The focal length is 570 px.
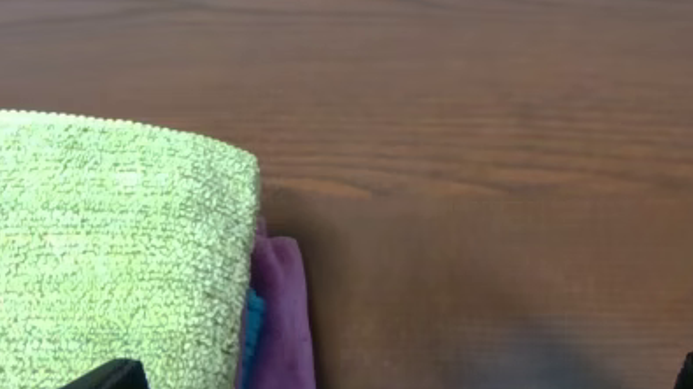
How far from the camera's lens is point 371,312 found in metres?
0.270

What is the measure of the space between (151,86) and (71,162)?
26.1 cm

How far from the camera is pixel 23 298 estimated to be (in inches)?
6.98

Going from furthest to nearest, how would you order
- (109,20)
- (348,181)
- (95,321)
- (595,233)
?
(109,20) > (348,181) > (595,233) > (95,321)

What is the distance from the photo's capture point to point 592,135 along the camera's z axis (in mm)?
339

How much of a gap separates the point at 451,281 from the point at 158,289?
0.483ft

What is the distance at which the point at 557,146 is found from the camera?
0.336 m

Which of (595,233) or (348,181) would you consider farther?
(348,181)

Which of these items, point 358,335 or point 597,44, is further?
point 597,44

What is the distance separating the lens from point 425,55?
1.399 feet

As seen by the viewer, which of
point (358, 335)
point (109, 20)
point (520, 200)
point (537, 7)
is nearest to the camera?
point (358, 335)

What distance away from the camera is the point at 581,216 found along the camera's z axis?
0.969 ft

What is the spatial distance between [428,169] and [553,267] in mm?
96

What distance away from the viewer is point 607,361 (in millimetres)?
236

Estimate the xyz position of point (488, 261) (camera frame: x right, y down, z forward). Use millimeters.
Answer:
(72, 34, 282)

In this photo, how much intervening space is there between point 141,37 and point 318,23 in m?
0.150

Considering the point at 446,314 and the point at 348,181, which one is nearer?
the point at 446,314

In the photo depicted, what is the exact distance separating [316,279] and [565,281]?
0.122 meters

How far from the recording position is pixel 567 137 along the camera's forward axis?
34.0 centimetres

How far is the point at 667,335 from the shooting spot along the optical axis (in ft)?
0.789

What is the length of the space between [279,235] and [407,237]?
0.069 m

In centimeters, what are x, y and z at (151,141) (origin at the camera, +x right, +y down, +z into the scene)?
(-6.4, -1.8, 19.7)

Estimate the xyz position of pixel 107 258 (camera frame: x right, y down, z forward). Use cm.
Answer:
(-7.2, 1.9, 18.2)
